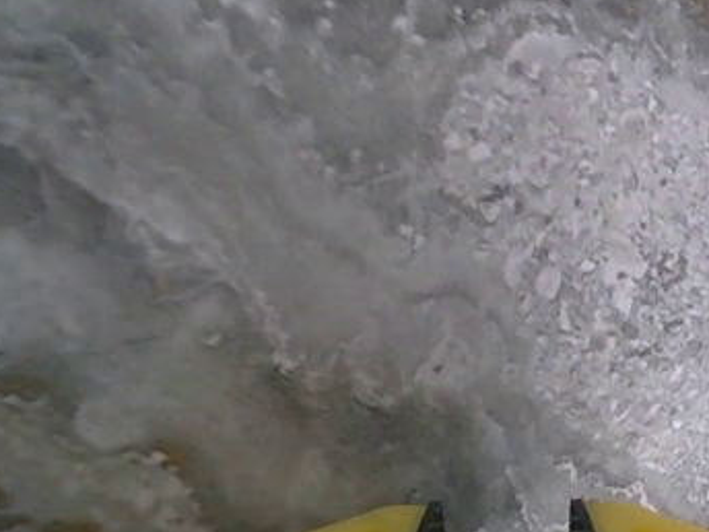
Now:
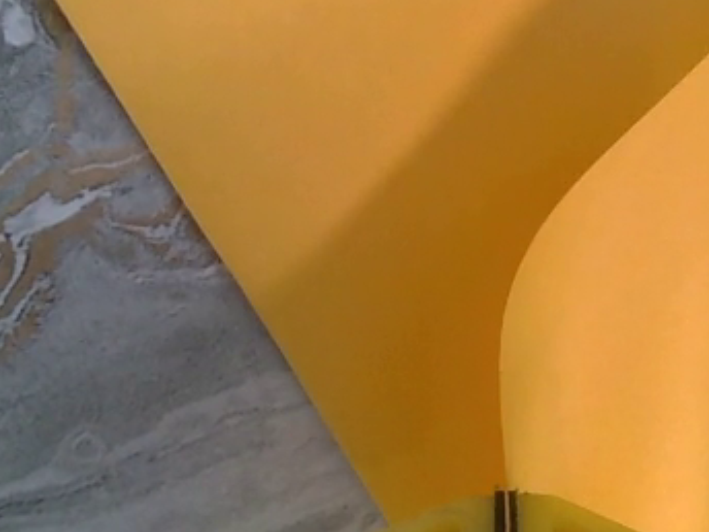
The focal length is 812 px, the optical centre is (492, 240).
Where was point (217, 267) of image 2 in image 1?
out of view
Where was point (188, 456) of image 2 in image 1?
out of view
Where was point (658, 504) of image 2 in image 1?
out of view
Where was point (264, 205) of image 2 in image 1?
out of view
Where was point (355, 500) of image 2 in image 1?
out of view
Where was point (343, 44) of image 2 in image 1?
out of view
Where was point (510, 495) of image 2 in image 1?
on the gripper
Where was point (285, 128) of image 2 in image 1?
out of view
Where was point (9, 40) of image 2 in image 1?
out of view
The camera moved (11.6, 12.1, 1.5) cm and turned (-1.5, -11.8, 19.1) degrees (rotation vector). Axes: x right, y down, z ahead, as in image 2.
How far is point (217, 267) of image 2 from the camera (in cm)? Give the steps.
Same point in image 1: out of view, so can't triangulate
Estimated depth ≈ 10.1 cm
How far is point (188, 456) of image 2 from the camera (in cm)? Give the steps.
Same point in image 1: out of view, so can't triangulate
Estimated depth ≈ 9.8 cm
